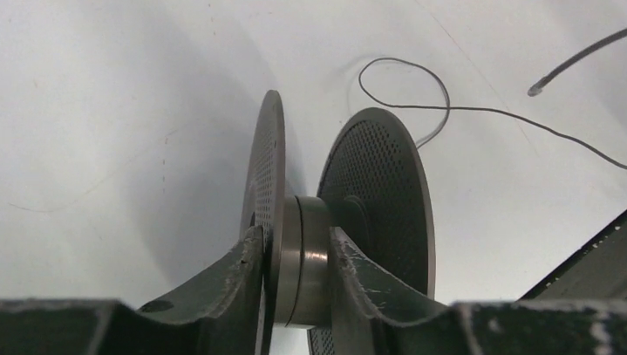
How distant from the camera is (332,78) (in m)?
0.376

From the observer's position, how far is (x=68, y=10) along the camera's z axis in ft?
1.146

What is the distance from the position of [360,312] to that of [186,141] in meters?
0.308

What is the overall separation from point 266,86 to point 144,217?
0.544 ft

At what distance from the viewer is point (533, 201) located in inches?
15.08

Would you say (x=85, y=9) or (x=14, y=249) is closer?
(x=14, y=249)

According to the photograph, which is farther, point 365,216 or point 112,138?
point 112,138

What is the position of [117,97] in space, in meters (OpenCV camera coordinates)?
(-0.182, -0.074, 0.341)

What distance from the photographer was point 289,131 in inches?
14.12

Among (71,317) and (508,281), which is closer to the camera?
(71,317)

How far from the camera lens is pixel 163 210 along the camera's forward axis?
1.076ft

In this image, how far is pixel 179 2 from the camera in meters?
0.367

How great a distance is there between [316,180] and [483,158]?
17.2cm

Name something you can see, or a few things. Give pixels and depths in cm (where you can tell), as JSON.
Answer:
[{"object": "reel", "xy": [381, 194], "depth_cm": 19.0}, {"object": "cable", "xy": [451, 108]}]

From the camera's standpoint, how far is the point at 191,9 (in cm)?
36.8

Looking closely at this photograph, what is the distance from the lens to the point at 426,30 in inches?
15.81

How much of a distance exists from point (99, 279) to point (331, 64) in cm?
29.1

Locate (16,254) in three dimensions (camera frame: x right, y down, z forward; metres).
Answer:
(-0.251, 0.065, 0.303)
